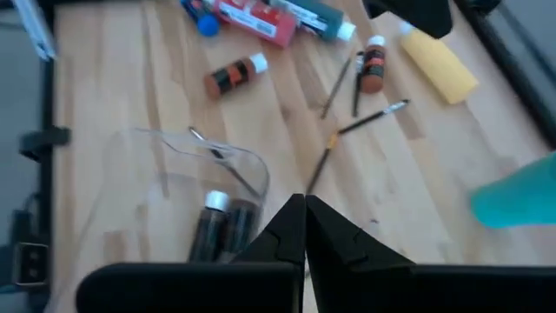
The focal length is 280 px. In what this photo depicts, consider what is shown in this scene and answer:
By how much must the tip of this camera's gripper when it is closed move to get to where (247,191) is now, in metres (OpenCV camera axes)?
(-0.053, 0.027, 0.274)

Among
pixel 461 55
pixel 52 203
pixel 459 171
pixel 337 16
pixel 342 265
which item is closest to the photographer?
pixel 342 265

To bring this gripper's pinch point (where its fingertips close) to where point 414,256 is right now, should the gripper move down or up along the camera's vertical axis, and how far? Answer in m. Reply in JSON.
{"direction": "down", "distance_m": 0.110}

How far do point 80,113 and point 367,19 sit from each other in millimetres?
506

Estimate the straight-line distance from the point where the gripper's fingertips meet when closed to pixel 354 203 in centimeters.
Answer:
29.8

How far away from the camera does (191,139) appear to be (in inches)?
15.95

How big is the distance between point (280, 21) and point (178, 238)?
352 millimetres

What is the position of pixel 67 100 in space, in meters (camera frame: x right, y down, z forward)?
(-0.312, -0.085, 0.413)

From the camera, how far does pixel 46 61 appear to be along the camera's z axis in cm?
43.2

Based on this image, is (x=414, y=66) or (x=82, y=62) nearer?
(x=82, y=62)

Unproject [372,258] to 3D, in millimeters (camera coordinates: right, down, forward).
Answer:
(20, 22, 60)

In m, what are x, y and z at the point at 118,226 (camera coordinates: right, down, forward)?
(-0.202, 0.086, 0.353)

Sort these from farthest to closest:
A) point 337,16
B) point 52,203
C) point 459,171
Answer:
point 337,16, point 459,171, point 52,203

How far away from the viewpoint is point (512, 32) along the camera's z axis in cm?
51.9

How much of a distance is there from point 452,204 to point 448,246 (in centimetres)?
6.0

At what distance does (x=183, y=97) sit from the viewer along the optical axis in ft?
1.410

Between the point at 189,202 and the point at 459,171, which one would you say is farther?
the point at 459,171

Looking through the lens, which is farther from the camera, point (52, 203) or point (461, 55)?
point (461, 55)

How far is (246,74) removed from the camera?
0.423 meters

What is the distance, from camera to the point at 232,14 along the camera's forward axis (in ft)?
1.492

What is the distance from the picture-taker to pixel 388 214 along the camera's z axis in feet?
1.267

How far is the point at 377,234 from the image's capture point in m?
0.375

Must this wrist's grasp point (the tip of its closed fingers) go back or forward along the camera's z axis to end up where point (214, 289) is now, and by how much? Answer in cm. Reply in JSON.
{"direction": "back", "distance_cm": 7.3}

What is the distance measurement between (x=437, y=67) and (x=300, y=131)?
0.806 feet

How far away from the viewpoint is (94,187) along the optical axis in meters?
0.368

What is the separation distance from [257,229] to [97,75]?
13.47 inches

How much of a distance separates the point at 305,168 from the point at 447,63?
0.926 ft
